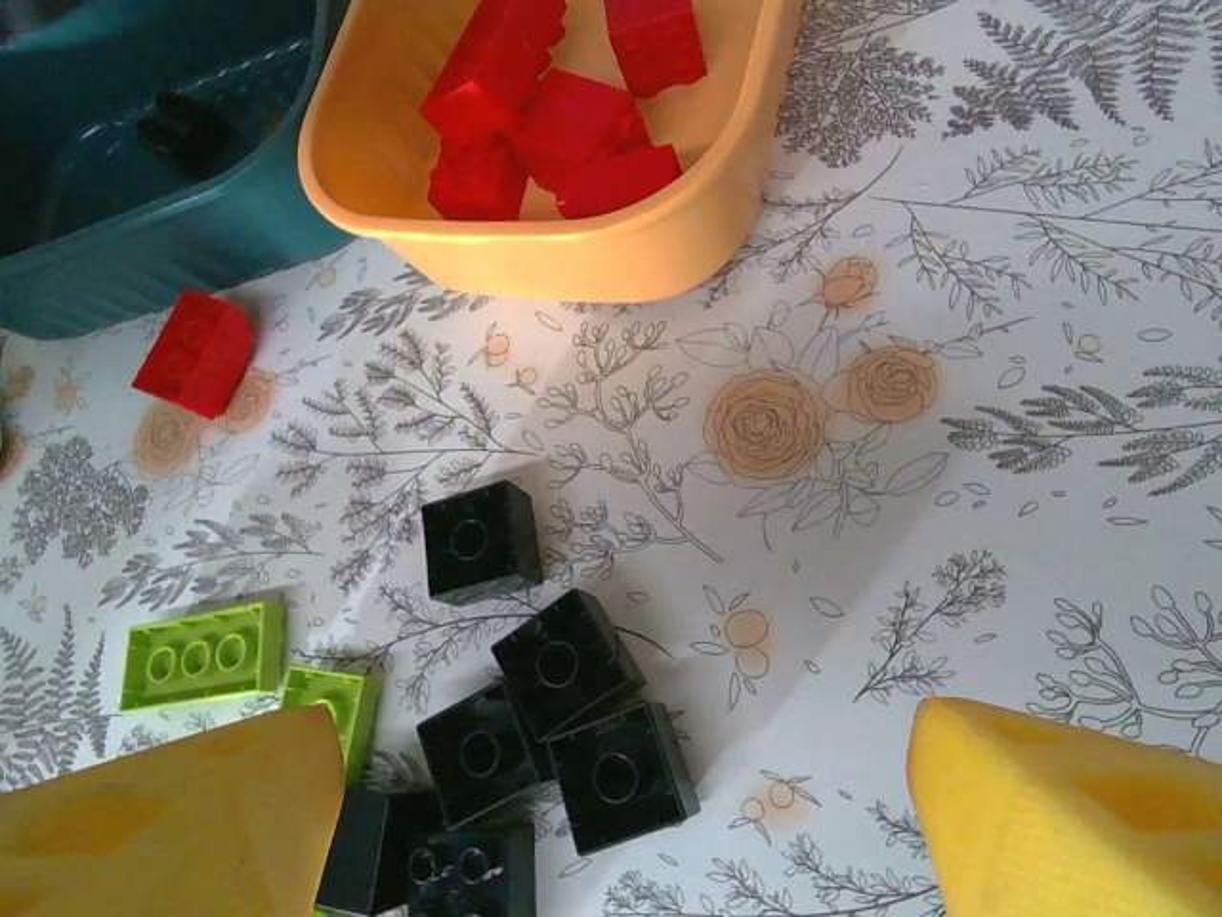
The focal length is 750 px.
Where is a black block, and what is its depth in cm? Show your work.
Location: (482, 543)
Endpoints: (427, 552), (536, 534)
Size in pixels = sqrt((536 - 427)^2 + (552 - 534)^2) = 110 px
True size: about 3.6 cm
Depth = focal length * true size / size in pixels = 750 * 3.6 / 110 = 24.5 cm
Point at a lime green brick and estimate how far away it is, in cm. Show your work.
Location: (222, 654)
Endpoints: (196, 616), (207, 697)
Size in pixels = sqrt((207 - 196)^2 + (697 - 616)^2) = 82 px
True size: about 3.1 cm
Depth = focal length * true size / size in pixels = 750 * 3.1 / 82 = 28.4 cm
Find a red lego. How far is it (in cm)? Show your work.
Location: (197, 362)
Endpoints: (176, 404), (227, 301)
Size in pixels = sqrt((227 - 176)^2 + (404 - 301)^2) = 115 px
True size: about 4.7 cm
Depth = focal length * true size / size in pixels = 750 * 4.7 / 115 = 30.7 cm
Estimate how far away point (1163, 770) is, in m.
0.071
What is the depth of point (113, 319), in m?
0.354
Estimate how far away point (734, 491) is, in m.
0.238
